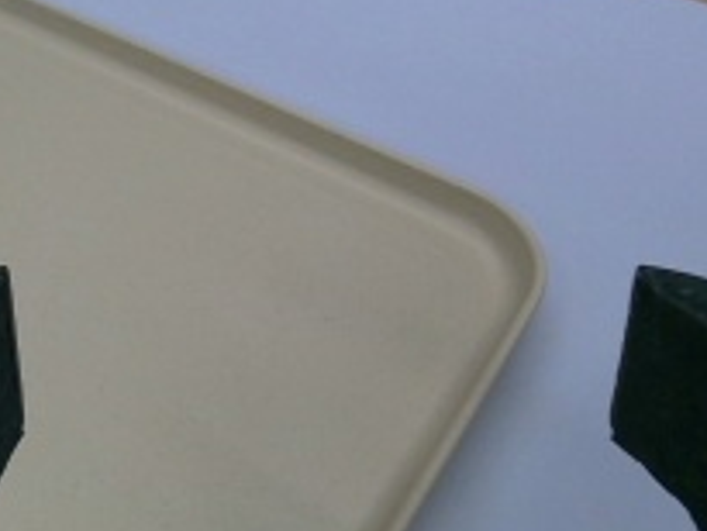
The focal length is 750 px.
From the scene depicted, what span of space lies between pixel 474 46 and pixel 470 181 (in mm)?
90

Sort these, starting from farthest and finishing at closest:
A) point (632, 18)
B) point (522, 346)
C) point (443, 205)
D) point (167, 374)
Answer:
1. point (632, 18)
2. point (443, 205)
3. point (522, 346)
4. point (167, 374)

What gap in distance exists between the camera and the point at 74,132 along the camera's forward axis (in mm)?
254

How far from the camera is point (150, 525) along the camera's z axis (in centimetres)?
16.4

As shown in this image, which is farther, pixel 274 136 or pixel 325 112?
pixel 325 112

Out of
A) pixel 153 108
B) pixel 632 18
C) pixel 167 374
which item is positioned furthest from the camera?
pixel 632 18

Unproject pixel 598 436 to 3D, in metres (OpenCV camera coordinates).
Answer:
(0.061, 0.043, 0.199)

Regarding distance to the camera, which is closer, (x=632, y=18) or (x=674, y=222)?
(x=674, y=222)

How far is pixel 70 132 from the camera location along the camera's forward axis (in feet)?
0.833

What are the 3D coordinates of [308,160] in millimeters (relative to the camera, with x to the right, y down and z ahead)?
(-16, -36, 257)

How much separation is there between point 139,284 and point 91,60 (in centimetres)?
12.0

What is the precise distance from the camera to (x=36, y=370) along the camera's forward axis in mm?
187

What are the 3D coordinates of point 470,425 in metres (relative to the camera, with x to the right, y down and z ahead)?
(0.029, 0.041, 0.196)

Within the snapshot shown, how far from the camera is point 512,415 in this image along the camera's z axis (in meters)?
0.200

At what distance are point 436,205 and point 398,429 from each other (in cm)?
8.3

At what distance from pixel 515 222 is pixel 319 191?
2.46 inches

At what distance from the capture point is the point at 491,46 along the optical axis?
1.078ft

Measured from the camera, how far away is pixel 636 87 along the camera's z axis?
31.7 centimetres

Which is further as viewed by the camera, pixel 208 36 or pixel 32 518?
pixel 208 36

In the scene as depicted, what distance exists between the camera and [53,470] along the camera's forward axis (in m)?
0.169

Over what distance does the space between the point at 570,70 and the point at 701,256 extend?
0.106 m

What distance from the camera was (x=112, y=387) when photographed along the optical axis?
18.7 cm

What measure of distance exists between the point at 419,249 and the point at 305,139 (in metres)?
0.058
